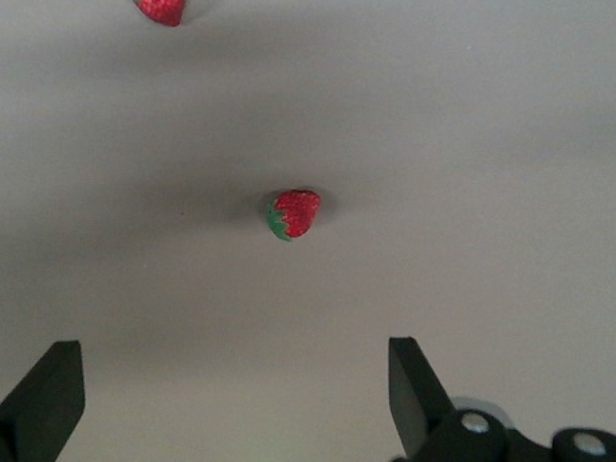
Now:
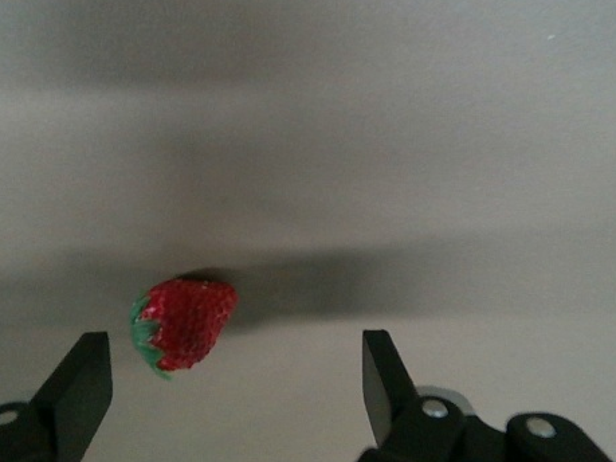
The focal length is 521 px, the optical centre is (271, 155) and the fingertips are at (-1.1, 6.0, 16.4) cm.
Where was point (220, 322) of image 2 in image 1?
[314, 211]
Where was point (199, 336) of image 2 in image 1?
[304, 218]
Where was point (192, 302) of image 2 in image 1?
[299, 201]
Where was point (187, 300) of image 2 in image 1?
[296, 200]
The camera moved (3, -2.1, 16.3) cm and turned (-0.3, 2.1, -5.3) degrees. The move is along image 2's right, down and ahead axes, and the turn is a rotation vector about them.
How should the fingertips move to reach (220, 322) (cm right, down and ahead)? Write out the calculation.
Same point in image 1: (314, 211)
Lens distortion: small
Without the rotation = (314, 211) rotated by (0.3, -2.1, 5.3) degrees = (290, 211)
Parallax in y = 211 - 322 = -111 px
Pixels from centre = 211 - 155 = 56 px
Depth = (focal length × move down - pixels from centre × move ahead) / parallax = (521 × (-2.1) - 56 × 16.3) / (-111) = (-1094.1 - 912.8) / (-111) = -2006.9 / (-111) = 18.1 cm
Right of the camera = (x - centre x) × depth / focal length = (220 - 271) × 18.1 / 521 = -1.8 cm
Down from the camera = (y - centre y) × depth / focal length = (322 - 155) × 18.1 / 521 = 5.8 cm
From the fingertips = (right, down, depth) - fingertips = (-1.8, 5.8, 18.1) - (-1.1, 6.0, 16.4) = (-0.7, -0.2, 1.7) cm
Would closing now pinch that exact spot? no
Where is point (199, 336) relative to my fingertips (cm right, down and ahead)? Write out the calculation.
Same point in image 1: (304, 218)
Lens distortion: small
Without the rotation = (304, 218) rotated by (0.3, -2.1, 5.3) degrees = (279, 217)
Parallax in y = 217 - 336 = -119 px
Pixels from centre = 217 - 155 = 62 px
Depth = (focal length × move down - pixels from centre × move ahead) / parallax = (521 × (-2.1) - 62 × 16.3) / (-119) = (-1094.1 - 1010.6) / (-119) = -2104.7 / (-119) = 17.7 cm
Right of the camera = (x - centre x) × depth / focal length = (199 - 271) × 17.7 / 521 = -2.4 cm
Down from the camera = (y - centre y) × depth / focal length = (336 - 155) × 17.7 / 521 = 6.1 cm
From the fingertips = (right, down, depth) - fingertips = (-2.4, 6.1, 17.7) - (-1.1, 6.0, 16.4) = (-1.3, 0.1, 1.3) cm
Would closing now pinch that exact spot? maybe
